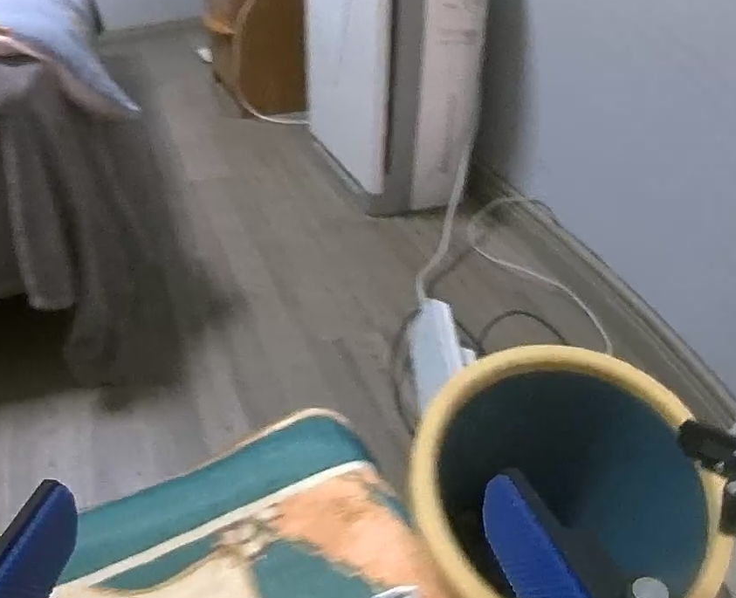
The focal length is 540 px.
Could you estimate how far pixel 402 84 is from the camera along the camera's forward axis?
36.88 inches

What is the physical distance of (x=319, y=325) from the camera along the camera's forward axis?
834 millimetres

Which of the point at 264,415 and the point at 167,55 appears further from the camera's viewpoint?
the point at 167,55

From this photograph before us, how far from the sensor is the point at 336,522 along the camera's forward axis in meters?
0.328

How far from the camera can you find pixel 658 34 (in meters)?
0.646

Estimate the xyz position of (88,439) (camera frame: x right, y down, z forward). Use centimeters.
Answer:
(-36.5, 18.5, 62.3)

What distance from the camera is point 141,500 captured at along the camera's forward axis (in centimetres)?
31.8

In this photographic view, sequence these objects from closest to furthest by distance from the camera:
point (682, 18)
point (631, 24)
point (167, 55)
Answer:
point (682, 18), point (631, 24), point (167, 55)

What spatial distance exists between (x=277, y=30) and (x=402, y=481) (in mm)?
1263

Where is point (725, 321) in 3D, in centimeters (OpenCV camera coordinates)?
(53.6, 2.3, 67.1)

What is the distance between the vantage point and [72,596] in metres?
0.261

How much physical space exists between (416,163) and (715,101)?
1.981 feet

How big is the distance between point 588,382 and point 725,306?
41.7 cm

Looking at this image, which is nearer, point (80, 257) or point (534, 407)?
point (534, 407)

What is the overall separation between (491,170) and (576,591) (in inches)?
44.85

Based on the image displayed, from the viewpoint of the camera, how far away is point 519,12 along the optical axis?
35.43 inches

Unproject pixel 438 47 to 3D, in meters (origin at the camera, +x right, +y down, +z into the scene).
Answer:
(0.143, -0.462, 0.914)

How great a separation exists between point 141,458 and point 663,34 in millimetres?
943

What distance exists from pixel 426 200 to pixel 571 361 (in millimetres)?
736

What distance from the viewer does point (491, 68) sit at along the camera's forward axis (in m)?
1.035

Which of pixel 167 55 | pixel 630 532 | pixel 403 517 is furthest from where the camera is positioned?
pixel 167 55

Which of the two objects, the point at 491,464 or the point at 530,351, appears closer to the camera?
the point at 530,351

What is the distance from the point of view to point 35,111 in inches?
19.93
